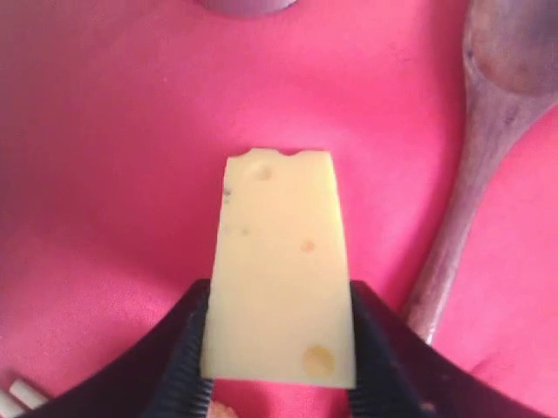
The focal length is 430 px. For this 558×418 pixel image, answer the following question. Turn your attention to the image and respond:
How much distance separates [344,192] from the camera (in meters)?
0.140

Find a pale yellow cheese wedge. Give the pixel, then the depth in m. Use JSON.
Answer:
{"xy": [279, 270], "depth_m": 0.108}

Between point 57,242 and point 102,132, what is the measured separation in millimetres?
39

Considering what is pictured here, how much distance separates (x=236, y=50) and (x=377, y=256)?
8.2cm

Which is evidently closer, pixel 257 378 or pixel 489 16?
pixel 257 378

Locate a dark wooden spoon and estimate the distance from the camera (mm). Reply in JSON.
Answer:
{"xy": [487, 130], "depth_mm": 132}

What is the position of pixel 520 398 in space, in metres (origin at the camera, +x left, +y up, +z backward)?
(-0.075, -0.064, -0.134)

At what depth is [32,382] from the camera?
0.462 ft

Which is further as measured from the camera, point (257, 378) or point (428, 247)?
point (428, 247)

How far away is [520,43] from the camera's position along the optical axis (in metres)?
0.127

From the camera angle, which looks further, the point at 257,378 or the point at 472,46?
the point at 472,46

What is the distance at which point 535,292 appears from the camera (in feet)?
0.445

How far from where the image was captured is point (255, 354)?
0.314 ft

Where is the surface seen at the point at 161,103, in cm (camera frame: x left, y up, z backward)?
(3.9, 3.0, -14.4)

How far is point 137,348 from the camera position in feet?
0.266

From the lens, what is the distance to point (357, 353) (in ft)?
0.316

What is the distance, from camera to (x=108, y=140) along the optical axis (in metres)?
0.144

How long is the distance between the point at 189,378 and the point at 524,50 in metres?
0.126

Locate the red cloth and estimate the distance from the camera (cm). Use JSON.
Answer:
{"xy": [105, 130], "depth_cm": 14.4}
